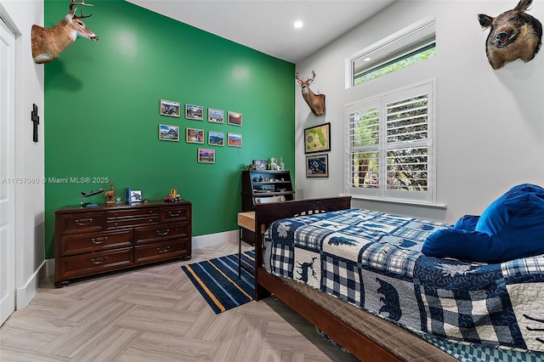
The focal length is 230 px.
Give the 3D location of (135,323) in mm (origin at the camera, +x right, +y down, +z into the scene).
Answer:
(-1096, 1144, 1825)

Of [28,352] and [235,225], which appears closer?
[28,352]

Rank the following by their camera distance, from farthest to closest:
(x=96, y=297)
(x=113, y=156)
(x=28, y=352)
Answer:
(x=113, y=156)
(x=96, y=297)
(x=28, y=352)

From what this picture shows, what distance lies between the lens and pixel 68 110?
277cm

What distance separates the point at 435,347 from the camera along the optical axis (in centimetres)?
101

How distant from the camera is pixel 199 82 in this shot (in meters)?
3.70

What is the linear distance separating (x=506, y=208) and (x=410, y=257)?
0.47m

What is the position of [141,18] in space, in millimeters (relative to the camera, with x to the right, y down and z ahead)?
(-1858, -2318, 3234)

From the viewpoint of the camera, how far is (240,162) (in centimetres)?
415

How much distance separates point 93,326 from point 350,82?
4.41m

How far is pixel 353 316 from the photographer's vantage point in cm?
132

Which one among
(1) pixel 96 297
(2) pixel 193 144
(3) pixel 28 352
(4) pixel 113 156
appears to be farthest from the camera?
(2) pixel 193 144

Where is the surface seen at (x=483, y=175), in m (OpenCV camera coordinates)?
(2.23, -0.06, 2.39)

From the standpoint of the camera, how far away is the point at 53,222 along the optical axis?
2.71 meters

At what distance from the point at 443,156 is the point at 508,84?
856 mm

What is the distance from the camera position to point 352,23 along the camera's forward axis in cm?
354

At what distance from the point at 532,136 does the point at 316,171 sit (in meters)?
2.76

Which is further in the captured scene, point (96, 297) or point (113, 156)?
point (113, 156)

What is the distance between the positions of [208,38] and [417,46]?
3161 mm

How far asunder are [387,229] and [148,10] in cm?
419

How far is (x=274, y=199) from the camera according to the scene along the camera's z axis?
408 centimetres

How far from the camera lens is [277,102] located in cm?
464

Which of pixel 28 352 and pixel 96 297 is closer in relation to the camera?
pixel 28 352
